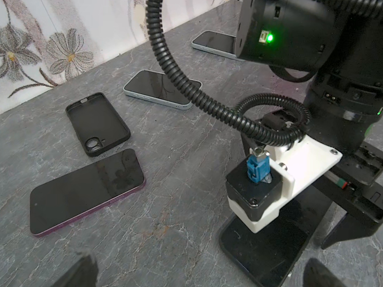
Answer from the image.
- The purple phone at pixel (86,192) — left of the gripper or not?
Options: No | Yes
- Yes
- Does the empty black case at pixel (97,123) lie on the left-hand or right-hand side of the gripper?
Options: right | left
- left
